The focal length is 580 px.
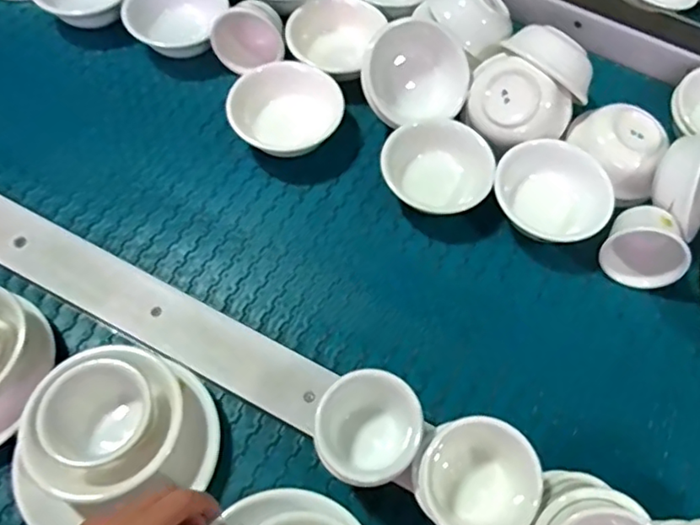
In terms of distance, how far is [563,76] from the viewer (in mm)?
600

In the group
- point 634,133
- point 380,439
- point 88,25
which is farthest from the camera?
point 88,25

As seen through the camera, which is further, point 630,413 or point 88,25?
point 88,25

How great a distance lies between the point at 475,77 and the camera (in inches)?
23.84

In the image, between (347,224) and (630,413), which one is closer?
(630,413)

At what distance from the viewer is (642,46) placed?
660 millimetres

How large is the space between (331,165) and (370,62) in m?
0.111

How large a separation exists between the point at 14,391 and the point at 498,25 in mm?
587

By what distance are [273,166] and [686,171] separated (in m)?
0.405

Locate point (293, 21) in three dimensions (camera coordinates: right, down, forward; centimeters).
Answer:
(-6.1, -27.0, 66.1)

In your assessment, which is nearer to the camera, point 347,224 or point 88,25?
point 347,224

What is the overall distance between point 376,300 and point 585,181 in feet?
0.780

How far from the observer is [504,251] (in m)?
0.570

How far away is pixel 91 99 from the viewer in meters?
0.684

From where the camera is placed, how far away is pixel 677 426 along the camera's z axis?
1.643 feet

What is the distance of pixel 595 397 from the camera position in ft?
1.675

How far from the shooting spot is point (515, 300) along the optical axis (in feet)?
1.797

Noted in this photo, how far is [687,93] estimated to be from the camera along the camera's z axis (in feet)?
2.033

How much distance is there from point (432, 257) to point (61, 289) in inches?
13.43

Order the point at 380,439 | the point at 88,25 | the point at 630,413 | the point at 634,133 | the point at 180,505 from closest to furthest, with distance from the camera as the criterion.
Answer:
the point at 180,505 < the point at 380,439 < the point at 630,413 < the point at 634,133 < the point at 88,25

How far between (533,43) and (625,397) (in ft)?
1.221

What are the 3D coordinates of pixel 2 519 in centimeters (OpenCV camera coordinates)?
(-26.5, 19.8, 47.5)

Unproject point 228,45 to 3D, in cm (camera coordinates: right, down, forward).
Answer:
(-13.2, -24.0, 65.9)
